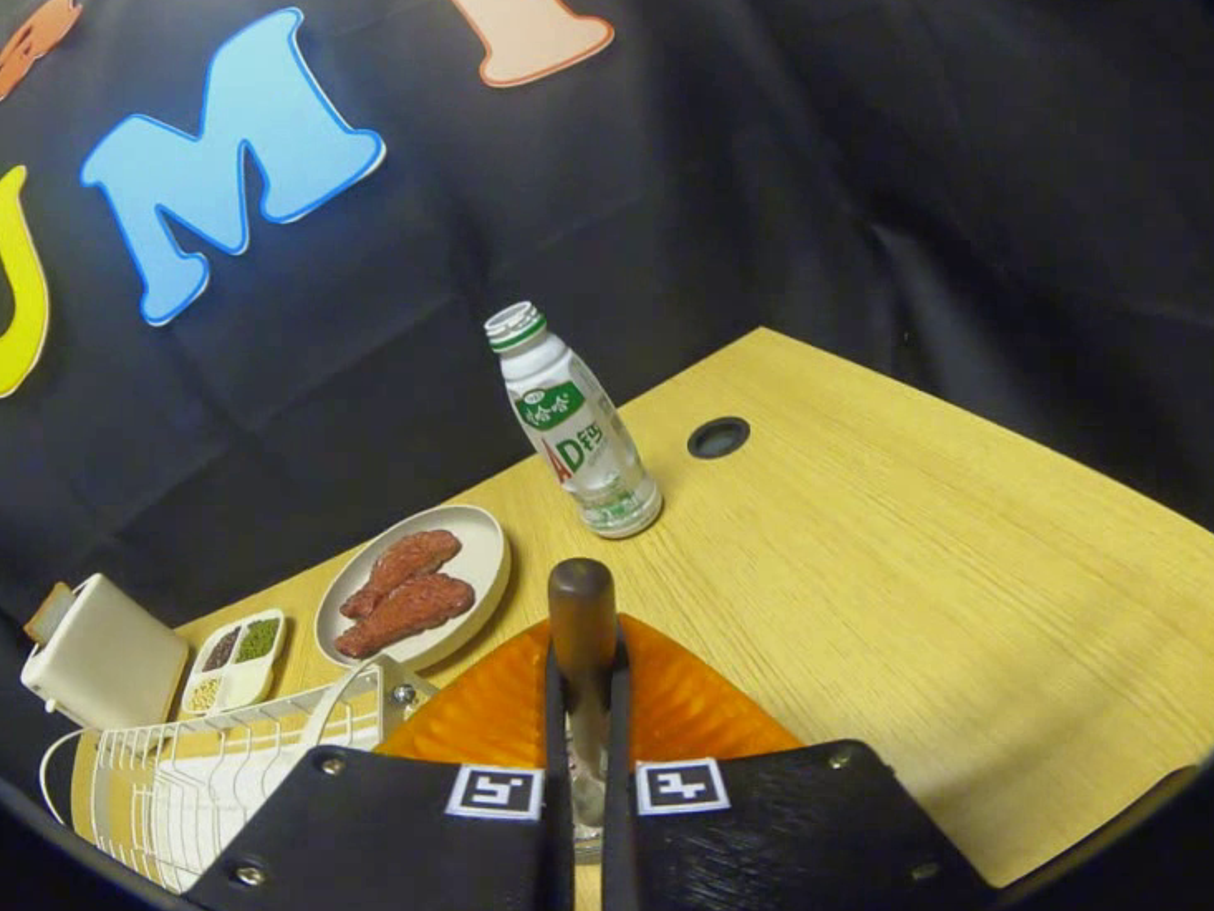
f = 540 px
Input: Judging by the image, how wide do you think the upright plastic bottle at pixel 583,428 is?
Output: 6.2 centimeters
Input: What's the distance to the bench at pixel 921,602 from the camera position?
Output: 21.8 centimeters
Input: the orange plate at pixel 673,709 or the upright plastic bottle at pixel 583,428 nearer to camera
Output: the orange plate
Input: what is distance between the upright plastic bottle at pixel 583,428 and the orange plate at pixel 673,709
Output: 25.5 centimeters
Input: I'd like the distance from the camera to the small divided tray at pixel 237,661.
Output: 41.0 centimeters
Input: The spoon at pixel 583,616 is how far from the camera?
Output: 10.1 centimeters
